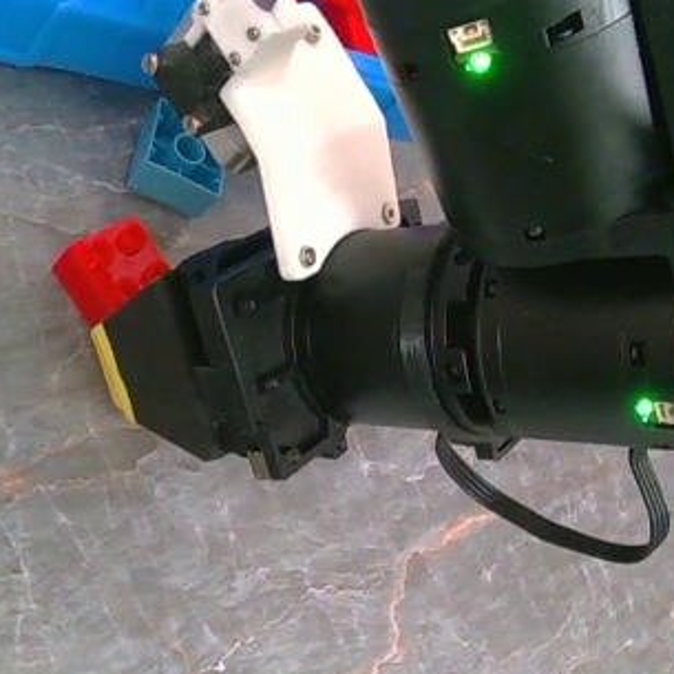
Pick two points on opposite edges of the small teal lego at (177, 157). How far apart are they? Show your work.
Real span ≈ 3.5 cm
Opposite edges: (138, 141), (221, 177)
Apparent span = √((221 − 138)² + (177 − 141)²) = 90 px
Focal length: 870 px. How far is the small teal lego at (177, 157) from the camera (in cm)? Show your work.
Depth = focal length × real span ÷ apparent span = 870 × 3.5 ÷ 90 = 33.8 cm
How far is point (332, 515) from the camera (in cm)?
35.4
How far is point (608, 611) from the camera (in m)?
0.433
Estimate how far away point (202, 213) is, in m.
0.347
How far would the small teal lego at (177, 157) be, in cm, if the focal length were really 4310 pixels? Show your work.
Depth = focal length × real span ÷ apparent span = 4310 × 3.5 ÷ 90 = 167.6 cm
